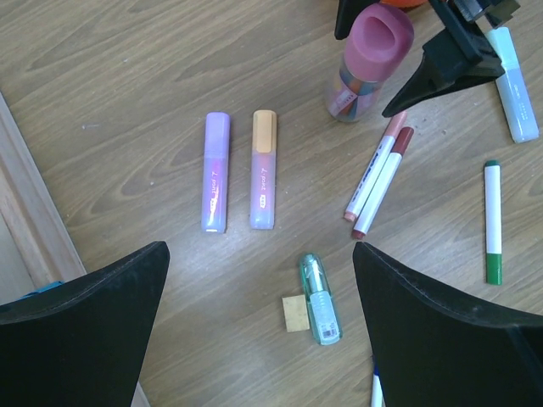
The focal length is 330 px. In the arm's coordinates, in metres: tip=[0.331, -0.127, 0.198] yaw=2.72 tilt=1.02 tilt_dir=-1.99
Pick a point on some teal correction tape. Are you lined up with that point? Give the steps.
Teal correction tape: pixel (320, 298)
Going straight down, the gripper lands at: (268, 252)
Error right in the image: about 0.049 m
Error up in the image: about -0.043 m
Image right, in the arm's axes = (cos(yaw), sin(yaw)) = (cos(2.72), sin(2.72)) = (-0.912, 0.409)
Image up, in the arm's axes = (-sin(yaw), cos(yaw)) = (-0.409, -0.912)
Move = error right * image right + error up * image up = 0.049 * (-0.912, 0.409) + (-0.043) * (-0.409, -0.912) = (-0.027, 0.059) m
New position = tip + move = (0.331, -0.127) + (-0.027, 0.059) = (0.304, -0.068) m
Length of the move = sqrt((-0.027)^2 + 0.059^2) = 0.065 m
Lined up (within 0.02 m)? 0.065 >= 0.02, so no
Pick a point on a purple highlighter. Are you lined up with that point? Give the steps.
Purple highlighter: pixel (215, 184)
Going straight down, the gripper lands at: (268, 252)
Error right in the image: about -0.049 m
Error up in the image: about 0.065 m
Image right, in the arm's axes = (cos(yaw), sin(yaw)) = (cos(2.72), sin(2.72)) = (-0.912, 0.409)
Image up, in the arm's axes = (-sin(yaw), cos(yaw)) = (-0.409, -0.912)
Move = error right * image right + error up * image up = -0.049 * (-0.912, 0.409) + 0.065 * (-0.409, -0.912) = (0.018, -0.079) m
New position = tip + move = (0.331, -0.127) + (0.018, -0.079) = (0.349, -0.206) m
Length of the move = sqrt(0.018^2 + (-0.079)^2) = 0.081 m
Lined up (within 0.02 m)? 0.081 >= 0.02, so no
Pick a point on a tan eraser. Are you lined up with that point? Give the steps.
Tan eraser: pixel (296, 313)
Going straight down, the gripper lands at: (268, 252)
Error right in the image: about 0.026 m
Error up in the image: about -0.056 m
Image right, in the arm's axes = (cos(yaw), sin(yaw)) = (cos(2.72), sin(2.72)) = (-0.912, 0.409)
Image up, in the arm's axes = (-sin(yaw), cos(yaw)) = (-0.409, -0.912)
Move = error right * image right + error up * image up = 0.026 * (-0.912, 0.409) + (-0.056) * (-0.409, -0.912) = (-0.001, 0.062) m
New position = tip + move = (0.331, -0.127) + (-0.001, 0.062) = (0.330, -0.065) m
Length of the move = sqrt((-0.001)^2 + 0.062^2) = 0.062 m
Lined up (within 0.02 m)? 0.062 >= 0.02, so no
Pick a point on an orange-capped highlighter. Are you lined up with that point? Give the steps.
Orange-capped highlighter: pixel (264, 181)
Going straight down, the gripper lands at: (268, 252)
Error right in the image: about -0.003 m
Error up in the image: about 0.069 m
Image right, in the arm's axes = (cos(yaw), sin(yaw)) = (cos(2.72), sin(2.72)) = (-0.912, 0.409)
Image up, in the arm's axes = (-sin(yaw), cos(yaw)) = (-0.409, -0.912)
Move = error right * image right + error up * image up = -0.003 * (-0.912, 0.409) + 0.069 * (-0.409, -0.912) = (-0.025, -0.064) m
New position = tip + move = (0.331, -0.127) + (-0.025, -0.064) = (0.306, -0.191) m
Length of the move = sqrt((-0.025)^2 + (-0.064)^2) = 0.069 m
Lined up (within 0.02 m)? 0.069 >= 0.02, so no
